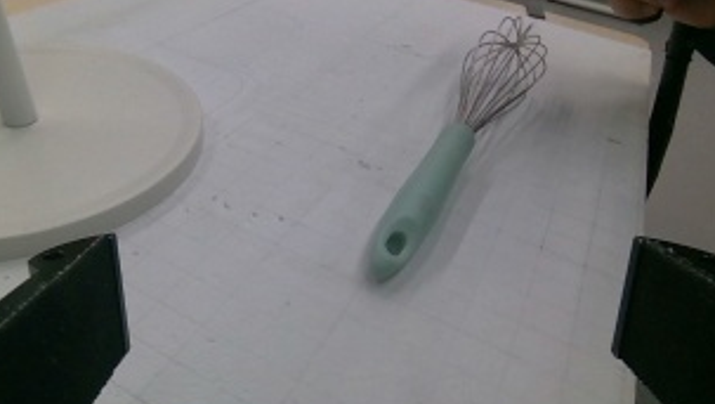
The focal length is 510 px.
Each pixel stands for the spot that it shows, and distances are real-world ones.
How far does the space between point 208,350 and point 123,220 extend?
0.09 m

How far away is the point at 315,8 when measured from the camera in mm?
530

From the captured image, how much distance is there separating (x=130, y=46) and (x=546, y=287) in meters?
0.35

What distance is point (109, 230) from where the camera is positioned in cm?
24.3

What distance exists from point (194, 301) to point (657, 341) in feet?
0.61

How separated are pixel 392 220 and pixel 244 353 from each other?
9.4cm

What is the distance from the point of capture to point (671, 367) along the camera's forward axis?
0.07m

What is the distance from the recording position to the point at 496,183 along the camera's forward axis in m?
0.33

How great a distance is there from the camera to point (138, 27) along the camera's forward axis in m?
0.43

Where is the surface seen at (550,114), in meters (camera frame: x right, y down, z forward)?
(0.149, -0.067, 0.414)

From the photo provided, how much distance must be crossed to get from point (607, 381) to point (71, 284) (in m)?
0.22

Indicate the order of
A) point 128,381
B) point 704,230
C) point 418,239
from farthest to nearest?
point 704,230
point 418,239
point 128,381

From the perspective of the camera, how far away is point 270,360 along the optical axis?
0.20 m

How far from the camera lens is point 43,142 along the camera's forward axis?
0.895 ft

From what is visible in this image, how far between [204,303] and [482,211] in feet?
0.55

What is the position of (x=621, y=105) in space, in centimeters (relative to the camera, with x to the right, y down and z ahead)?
(22.0, -8.0, 44.9)

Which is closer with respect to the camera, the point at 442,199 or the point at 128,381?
the point at 128,381

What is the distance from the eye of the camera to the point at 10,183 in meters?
0.24

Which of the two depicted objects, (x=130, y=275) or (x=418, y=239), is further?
(x=418, y=239)

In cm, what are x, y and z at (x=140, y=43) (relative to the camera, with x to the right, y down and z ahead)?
(-17.6, -12.8, 40.9)

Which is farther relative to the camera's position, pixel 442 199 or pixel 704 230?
pixel 704 230

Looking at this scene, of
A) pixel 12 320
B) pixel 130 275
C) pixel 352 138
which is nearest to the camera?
pixel 12 320

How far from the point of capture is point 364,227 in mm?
275
